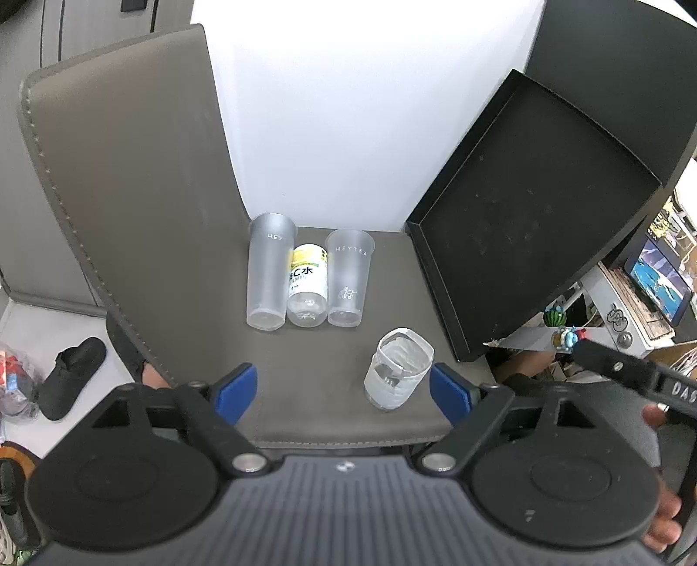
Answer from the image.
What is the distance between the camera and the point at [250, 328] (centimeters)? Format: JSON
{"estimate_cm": 45.8}
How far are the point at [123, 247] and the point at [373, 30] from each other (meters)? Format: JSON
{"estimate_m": 0.450}
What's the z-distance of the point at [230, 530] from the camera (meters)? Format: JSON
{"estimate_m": 0.040}
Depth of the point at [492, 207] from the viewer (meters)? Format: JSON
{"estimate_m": 0.496}
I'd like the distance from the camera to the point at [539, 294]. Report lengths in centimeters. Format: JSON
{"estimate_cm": 39.6}
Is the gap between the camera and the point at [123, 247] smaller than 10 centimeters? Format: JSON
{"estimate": false}
